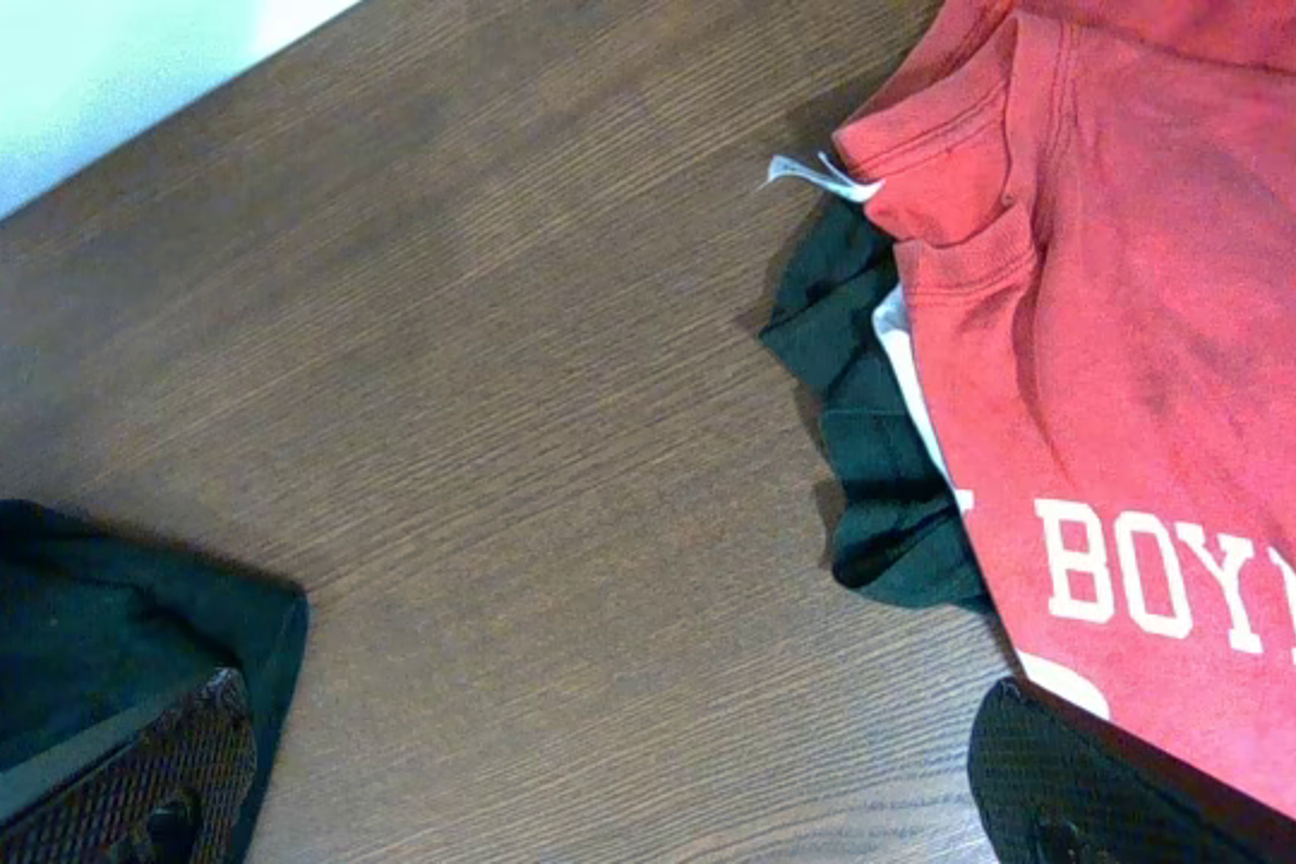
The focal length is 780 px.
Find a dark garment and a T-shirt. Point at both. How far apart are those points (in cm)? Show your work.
Dark garment: at (901, 560), depth ~ 28.6 cm
T-shirt: at (1126, 202), depth ~ 26.9 cm
Difference in the image plane ~ 14.7 cm
Depth difference = 28.6 - 26.9 = 1.7 cm
Distance = sqrt(difference in the image plane**2 + depth difference**2) = sqrt(14.7**2 + 1.7**2) = 14.8 cm
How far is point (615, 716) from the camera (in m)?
0.314
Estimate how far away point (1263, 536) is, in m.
0.253
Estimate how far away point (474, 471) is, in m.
0.333
